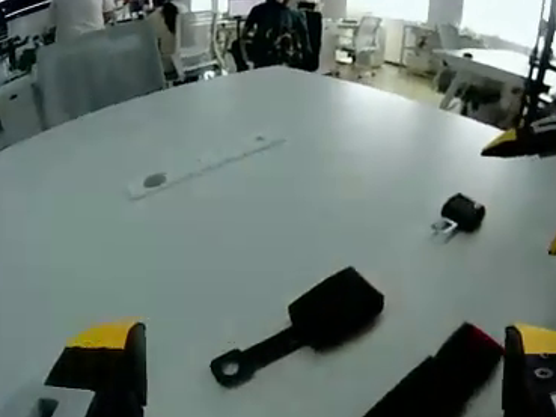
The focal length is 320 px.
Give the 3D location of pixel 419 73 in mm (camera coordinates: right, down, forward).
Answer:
(1866, -1798, 3665)

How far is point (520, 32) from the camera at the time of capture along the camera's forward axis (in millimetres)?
2638

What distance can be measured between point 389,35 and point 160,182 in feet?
15.322

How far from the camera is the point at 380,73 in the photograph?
3780 mm

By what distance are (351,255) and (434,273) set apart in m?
0.094

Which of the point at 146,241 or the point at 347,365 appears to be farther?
the point at 146,241

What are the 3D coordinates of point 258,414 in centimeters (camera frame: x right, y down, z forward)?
(-2.1, 16.0, 21.0)

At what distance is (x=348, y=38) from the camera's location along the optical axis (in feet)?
12.359

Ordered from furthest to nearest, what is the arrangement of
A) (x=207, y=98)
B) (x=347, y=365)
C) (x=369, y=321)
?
(x=207, y=98) → (x=369, y=321) → (x=347, y=365)

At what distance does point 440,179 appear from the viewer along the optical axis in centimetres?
45.0

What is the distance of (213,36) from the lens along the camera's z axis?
2.443 m

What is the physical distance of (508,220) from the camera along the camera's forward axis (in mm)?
356

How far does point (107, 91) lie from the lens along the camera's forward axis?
0.895 m

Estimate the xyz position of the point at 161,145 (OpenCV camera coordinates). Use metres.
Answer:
(-0.232, -0.119, 0.592)

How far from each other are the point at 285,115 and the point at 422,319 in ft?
1.781

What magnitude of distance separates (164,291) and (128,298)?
0.042m

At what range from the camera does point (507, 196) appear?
0.401 metres

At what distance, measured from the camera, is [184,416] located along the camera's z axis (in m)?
0.208

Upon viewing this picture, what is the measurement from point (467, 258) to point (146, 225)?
40.0cm

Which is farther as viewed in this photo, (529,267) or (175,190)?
(175,190)

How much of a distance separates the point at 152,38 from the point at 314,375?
111.3 cm

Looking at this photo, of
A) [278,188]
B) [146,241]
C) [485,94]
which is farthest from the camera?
[485,94]

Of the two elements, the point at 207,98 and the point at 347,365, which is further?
the point at 207,98
